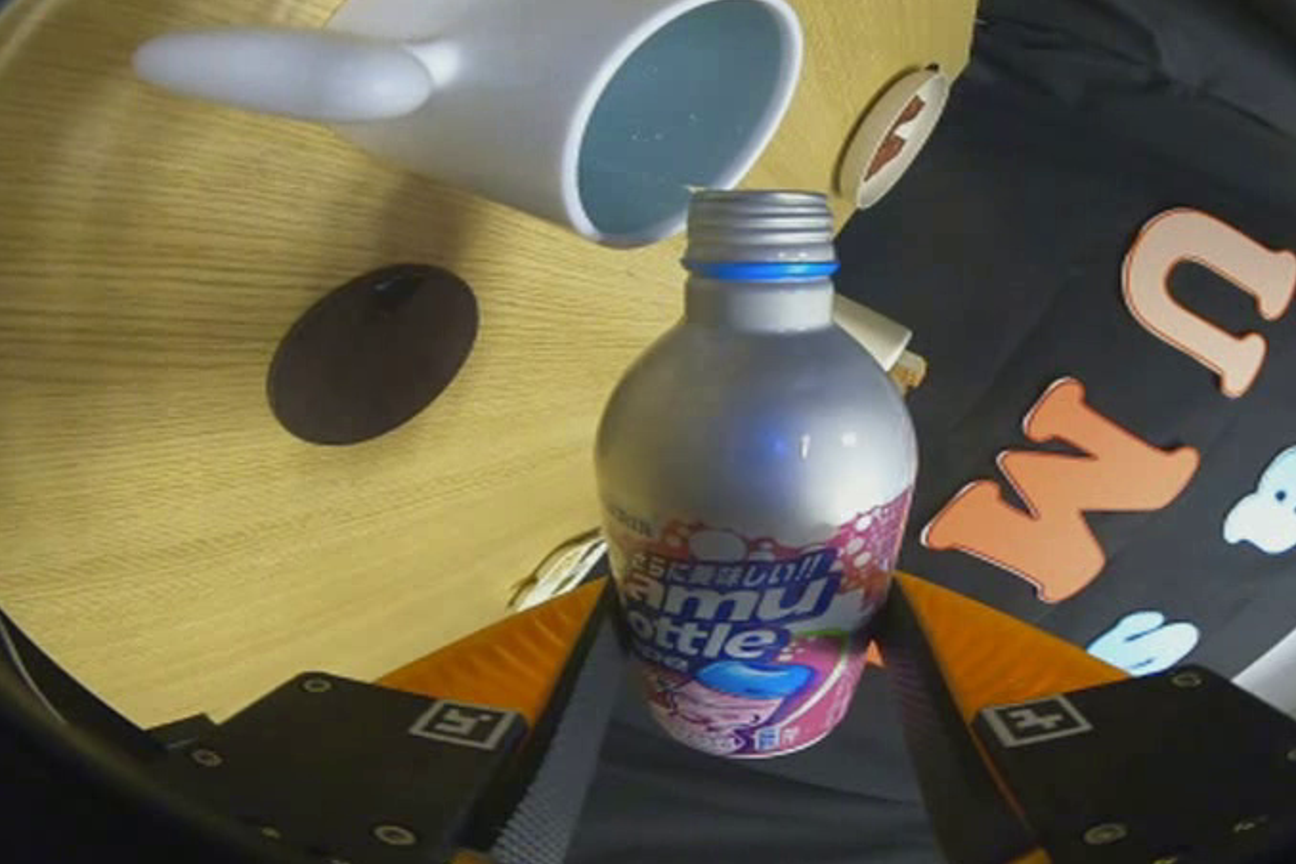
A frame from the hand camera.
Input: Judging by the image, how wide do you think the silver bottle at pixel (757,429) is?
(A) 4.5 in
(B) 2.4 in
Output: (B)
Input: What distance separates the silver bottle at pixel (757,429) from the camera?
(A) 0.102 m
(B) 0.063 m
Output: (A)
